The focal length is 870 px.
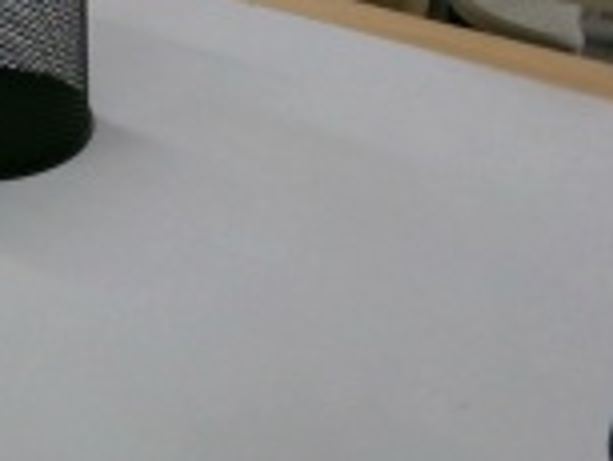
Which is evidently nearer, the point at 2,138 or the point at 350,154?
the point at 2,138

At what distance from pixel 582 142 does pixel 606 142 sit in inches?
0.40

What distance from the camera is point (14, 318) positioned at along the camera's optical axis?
24.3cm

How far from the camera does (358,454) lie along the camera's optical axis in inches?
8.71

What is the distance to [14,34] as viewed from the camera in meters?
0.279

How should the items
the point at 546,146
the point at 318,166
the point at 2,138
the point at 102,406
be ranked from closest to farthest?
the point at 102,406
the point at 2,138
the point at 318,166
the point at 546,146

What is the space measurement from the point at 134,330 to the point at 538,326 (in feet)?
0.394

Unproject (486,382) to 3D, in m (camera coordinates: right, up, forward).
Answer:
(0.048, -0.042, 0.251)

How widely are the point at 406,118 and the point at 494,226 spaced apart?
8.1 cm

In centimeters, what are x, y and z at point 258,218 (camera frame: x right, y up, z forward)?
(-1.8, 0.4, 30.3)

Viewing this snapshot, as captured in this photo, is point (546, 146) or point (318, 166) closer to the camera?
point (318, 166)

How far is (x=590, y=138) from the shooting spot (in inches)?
15.04

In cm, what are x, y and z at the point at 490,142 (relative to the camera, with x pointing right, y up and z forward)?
(7.2, 3.5, 37.0)

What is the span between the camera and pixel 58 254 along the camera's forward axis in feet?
0.887

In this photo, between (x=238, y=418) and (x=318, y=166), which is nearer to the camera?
(x=238, y=418)

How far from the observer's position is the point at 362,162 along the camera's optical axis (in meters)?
0.344

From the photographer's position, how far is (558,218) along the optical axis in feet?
1.074

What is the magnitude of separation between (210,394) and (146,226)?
8.0cm

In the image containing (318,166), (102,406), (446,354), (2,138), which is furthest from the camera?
(318,166)

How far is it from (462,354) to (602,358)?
0.040 m

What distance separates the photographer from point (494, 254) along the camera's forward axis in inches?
11.93

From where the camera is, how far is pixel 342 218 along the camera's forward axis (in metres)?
0.310

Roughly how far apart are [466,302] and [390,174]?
7.5cm
